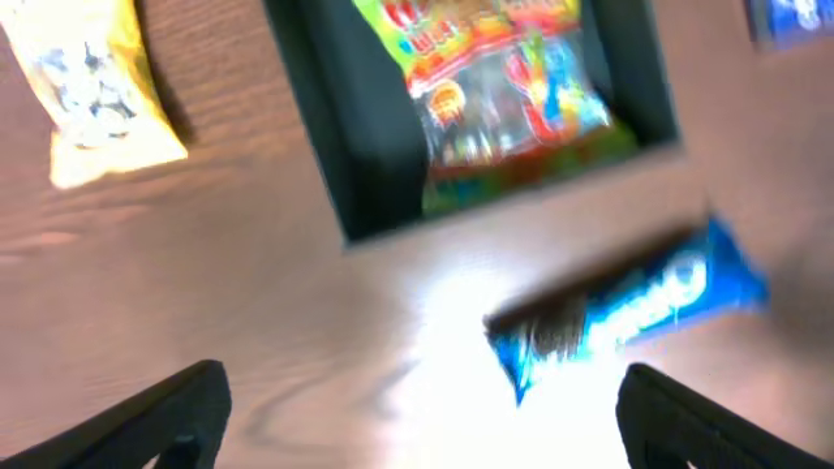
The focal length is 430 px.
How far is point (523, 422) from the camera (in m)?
0.345
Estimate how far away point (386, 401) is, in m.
0.356
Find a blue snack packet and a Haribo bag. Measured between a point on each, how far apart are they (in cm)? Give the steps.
Blue snack packet: at (699, 280), depth: about 26.4 cm
Haribo bag: at (485, 52), depth: about 26.7 cm
Offset in the image plane: about 19.7 cm
Depth offset = 26.7 - 26.4 = 0.3 cm
Distance = sqrt(offset in the image plane^2 + depth offset^2) = sqrt(19.7^2 + 0.3^2) = 19.7 cm
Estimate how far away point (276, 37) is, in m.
0.249
